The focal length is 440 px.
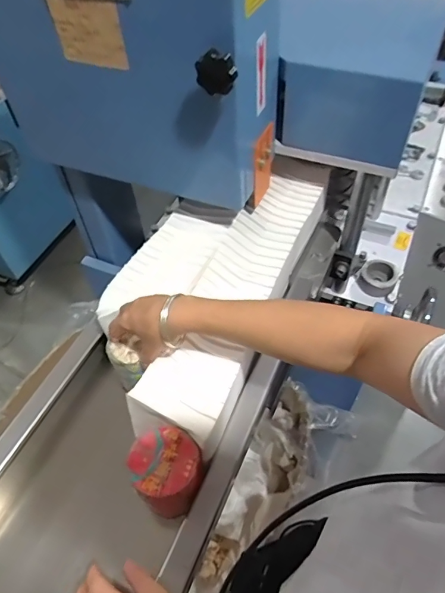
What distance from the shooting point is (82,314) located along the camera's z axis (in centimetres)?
102.1

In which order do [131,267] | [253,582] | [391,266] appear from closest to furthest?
[253,582], [131,267], [391,266]

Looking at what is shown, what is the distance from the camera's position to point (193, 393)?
54.8 cm

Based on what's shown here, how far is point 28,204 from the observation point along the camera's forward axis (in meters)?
1.659

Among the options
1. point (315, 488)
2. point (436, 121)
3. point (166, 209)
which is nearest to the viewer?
point (315, 488)

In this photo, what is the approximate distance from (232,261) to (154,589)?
437mm

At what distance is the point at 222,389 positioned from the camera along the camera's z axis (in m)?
0.551

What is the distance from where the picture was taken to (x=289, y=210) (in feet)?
2.464

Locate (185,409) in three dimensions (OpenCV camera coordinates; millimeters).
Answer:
(-45, 138, 532)

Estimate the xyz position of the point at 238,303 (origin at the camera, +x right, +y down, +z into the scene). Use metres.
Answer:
(0.019, 0.008, 0.504)

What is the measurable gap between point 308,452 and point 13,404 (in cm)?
59.1

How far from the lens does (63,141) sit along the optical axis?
0.732 m

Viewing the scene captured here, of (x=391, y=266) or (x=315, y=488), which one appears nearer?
(x=315, y=488)

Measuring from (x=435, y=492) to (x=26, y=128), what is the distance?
77.4cm

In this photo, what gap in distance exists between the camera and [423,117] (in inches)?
52.19

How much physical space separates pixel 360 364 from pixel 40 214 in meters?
1.563

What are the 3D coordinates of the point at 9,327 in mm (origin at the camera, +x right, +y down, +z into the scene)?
(-913, 133, 1888)

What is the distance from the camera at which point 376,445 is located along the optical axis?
137.9 cm

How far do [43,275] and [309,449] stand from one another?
4.686 ft

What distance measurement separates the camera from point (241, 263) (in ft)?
2.236

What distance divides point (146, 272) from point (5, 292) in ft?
4.892

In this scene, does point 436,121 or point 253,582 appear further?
point 436,121

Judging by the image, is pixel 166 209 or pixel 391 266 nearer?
pixel 391 266
